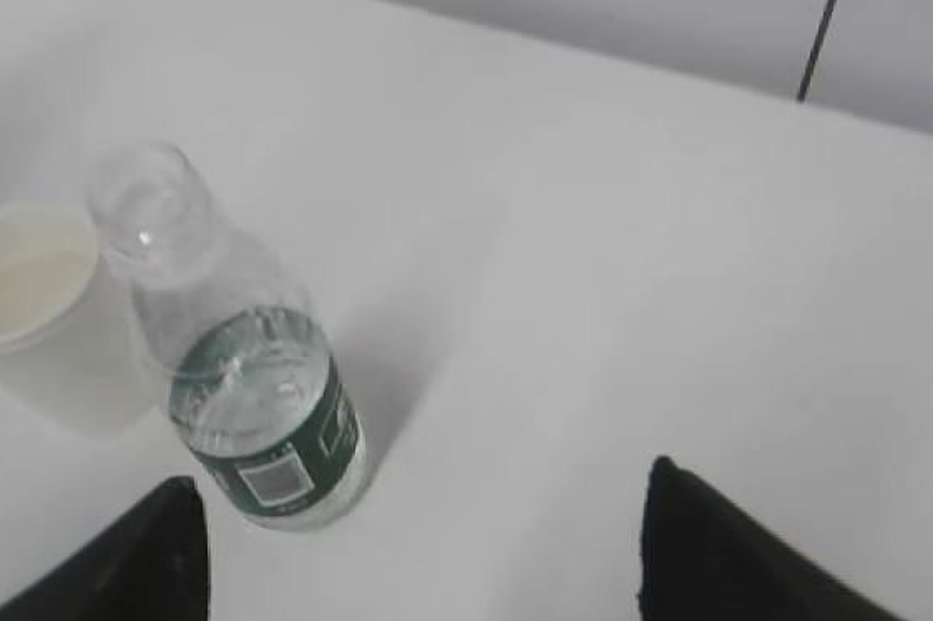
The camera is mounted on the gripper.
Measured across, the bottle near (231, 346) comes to 5.7 cm.
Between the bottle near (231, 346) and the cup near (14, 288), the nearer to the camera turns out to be the bottle.
